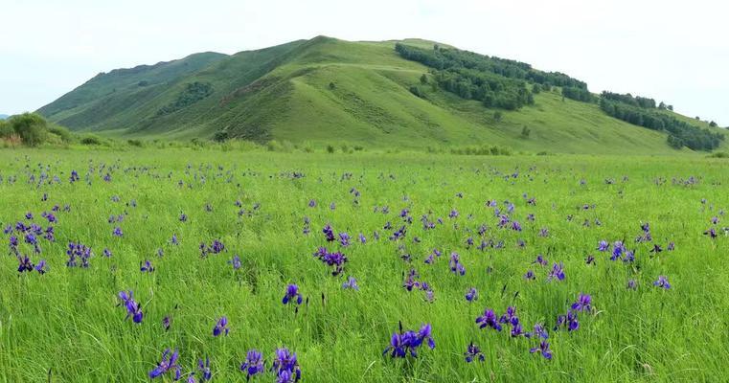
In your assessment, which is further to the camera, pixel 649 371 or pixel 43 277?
pixel 43 277

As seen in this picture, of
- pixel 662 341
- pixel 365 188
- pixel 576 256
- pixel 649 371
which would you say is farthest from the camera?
pixel 365 188

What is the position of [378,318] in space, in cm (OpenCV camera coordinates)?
(11, 97, 327)

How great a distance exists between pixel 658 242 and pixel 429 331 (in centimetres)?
497

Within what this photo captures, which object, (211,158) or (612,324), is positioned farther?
(211,158)

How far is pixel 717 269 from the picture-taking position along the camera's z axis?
14.4 ft

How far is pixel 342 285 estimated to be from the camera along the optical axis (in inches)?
140

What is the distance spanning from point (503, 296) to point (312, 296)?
1609 mm

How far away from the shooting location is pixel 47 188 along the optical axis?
10.6 m

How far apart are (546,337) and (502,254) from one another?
2549 mm

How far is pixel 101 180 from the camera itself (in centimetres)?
1272

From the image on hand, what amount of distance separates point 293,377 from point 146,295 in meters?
2.22

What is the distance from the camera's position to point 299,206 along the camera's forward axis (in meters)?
8.92

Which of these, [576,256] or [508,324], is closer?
[508,324]

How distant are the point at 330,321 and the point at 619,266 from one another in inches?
123

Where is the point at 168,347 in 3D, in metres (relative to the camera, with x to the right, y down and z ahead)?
(-1.32, 1.04, 2.87)

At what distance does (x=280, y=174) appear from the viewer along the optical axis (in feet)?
52.2

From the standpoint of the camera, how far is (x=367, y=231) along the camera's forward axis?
6594mm

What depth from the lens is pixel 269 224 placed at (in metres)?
7.03

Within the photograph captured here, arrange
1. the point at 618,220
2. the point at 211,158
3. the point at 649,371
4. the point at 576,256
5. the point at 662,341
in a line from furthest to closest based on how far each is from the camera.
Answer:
the point at 211,158, the point at 618,220, the point at 576,256, the point at 662,341, the point at 649,371

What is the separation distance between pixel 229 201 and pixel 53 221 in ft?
11.7

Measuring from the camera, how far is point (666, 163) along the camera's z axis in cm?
2773

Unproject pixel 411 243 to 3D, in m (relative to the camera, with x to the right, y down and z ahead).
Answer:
(0.63, 0.71, 5.78)
